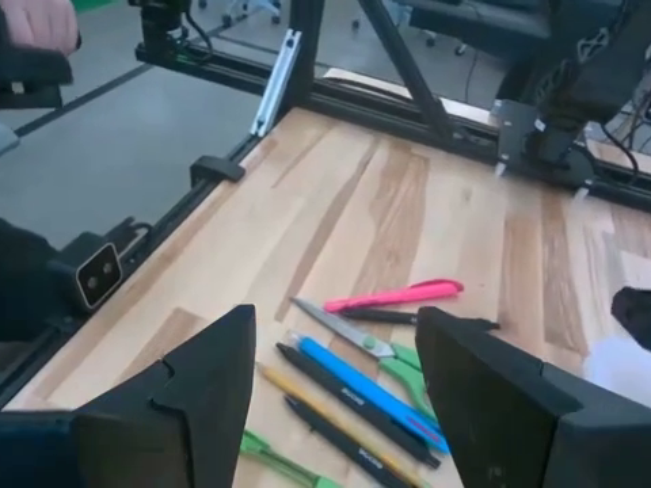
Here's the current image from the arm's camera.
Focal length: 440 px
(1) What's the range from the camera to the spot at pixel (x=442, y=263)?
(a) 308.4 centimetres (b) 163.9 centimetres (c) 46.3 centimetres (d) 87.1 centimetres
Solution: (c) 46.3 centimetres
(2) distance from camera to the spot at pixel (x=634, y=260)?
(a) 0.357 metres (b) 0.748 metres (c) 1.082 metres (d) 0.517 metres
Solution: (d) 0.517 metres
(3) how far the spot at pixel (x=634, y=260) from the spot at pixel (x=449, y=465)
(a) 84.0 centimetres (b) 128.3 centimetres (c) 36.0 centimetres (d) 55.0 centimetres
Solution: (c) 36.0 centimetres
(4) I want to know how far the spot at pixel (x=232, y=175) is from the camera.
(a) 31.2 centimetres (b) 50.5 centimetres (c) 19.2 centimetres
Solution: (b) 50.5 centimetres
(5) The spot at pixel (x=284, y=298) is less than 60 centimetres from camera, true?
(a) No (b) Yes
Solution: (b) Yes
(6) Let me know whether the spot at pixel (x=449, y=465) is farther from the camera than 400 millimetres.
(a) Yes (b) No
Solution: (b) No
